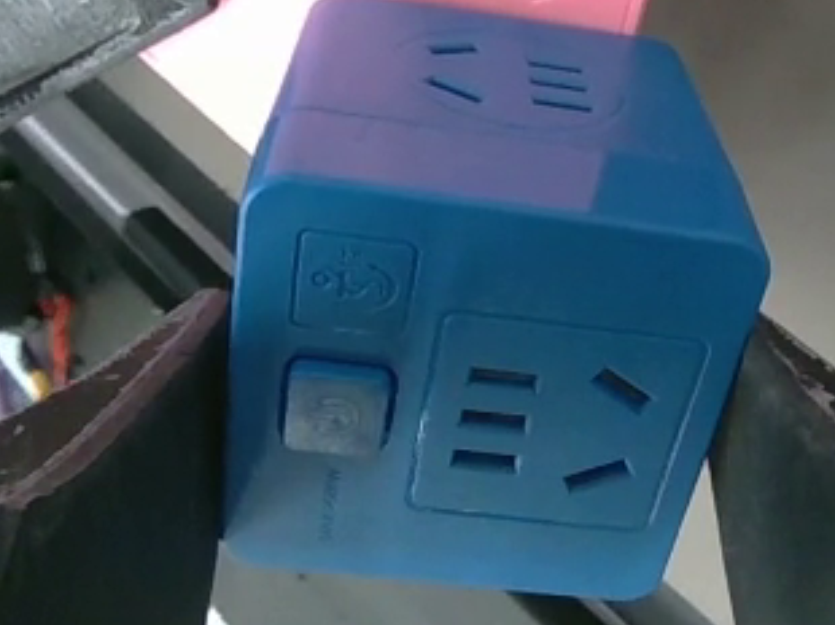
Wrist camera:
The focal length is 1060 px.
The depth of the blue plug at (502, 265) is 11.4 cm.
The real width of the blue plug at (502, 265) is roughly 5.7 cm.
